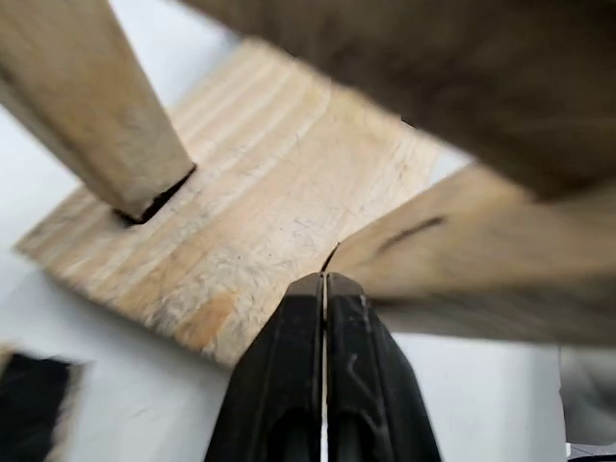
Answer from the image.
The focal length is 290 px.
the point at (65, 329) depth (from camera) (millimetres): 117
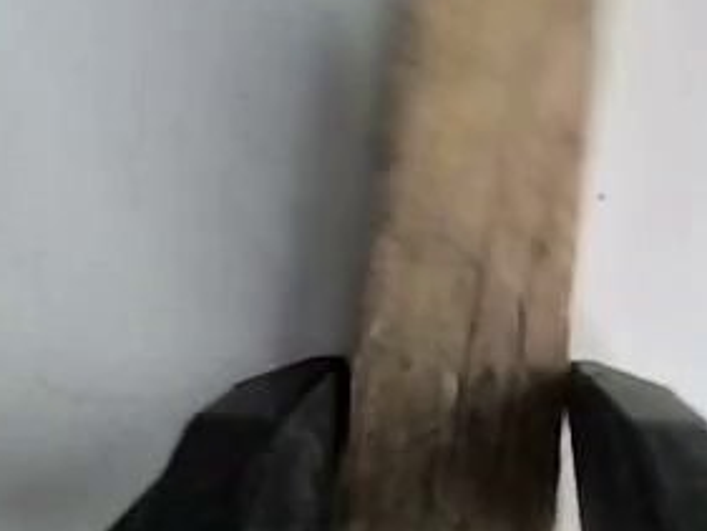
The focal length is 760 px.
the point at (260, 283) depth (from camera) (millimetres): 106
